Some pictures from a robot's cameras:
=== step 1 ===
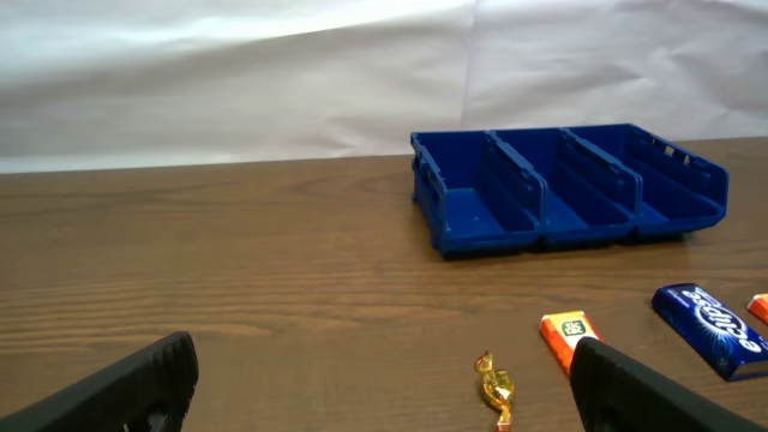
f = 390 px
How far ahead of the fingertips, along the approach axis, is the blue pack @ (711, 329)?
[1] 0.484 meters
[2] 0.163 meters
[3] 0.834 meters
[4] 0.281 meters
2
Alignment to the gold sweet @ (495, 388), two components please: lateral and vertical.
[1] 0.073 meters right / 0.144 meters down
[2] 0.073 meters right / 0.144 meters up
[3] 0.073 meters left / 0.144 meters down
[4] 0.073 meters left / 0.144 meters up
1
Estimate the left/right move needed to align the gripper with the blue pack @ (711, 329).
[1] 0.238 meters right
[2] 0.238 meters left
1
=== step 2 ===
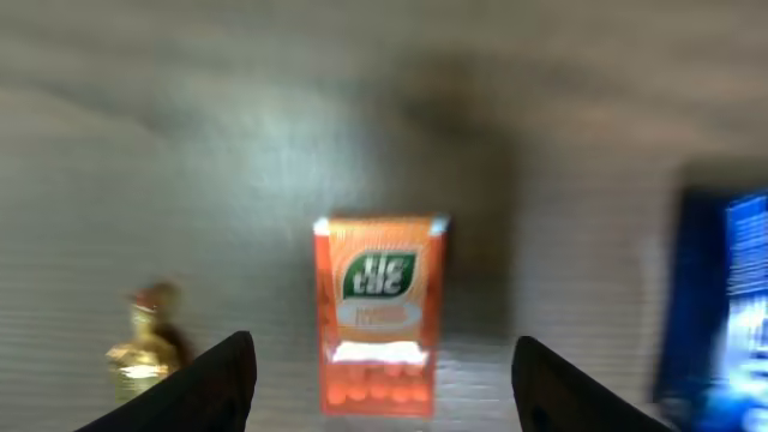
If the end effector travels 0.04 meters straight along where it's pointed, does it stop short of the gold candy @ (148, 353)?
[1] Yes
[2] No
2
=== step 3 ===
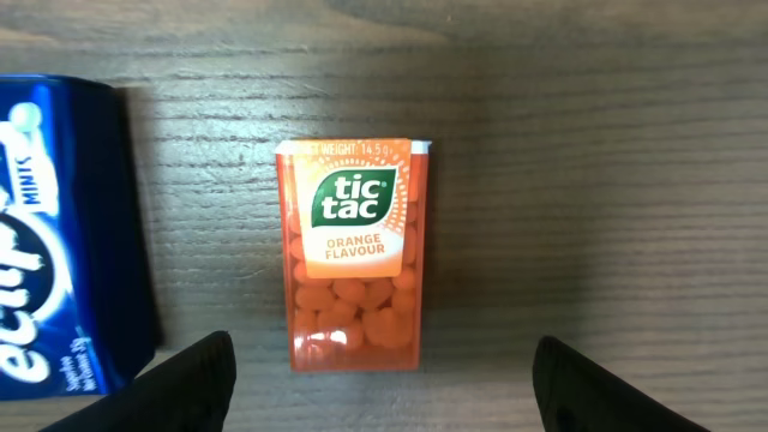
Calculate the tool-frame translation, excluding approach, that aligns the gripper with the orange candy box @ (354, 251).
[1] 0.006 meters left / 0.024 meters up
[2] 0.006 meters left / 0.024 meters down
1
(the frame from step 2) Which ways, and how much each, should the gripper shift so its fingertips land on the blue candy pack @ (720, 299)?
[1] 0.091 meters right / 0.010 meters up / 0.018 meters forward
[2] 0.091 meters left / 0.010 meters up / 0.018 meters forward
1
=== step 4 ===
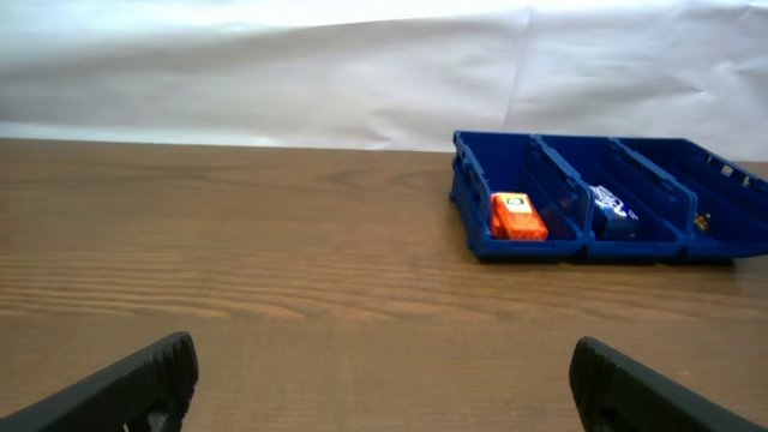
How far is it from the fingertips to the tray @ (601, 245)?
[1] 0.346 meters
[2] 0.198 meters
1
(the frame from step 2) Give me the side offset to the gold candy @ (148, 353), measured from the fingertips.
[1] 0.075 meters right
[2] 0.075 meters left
2
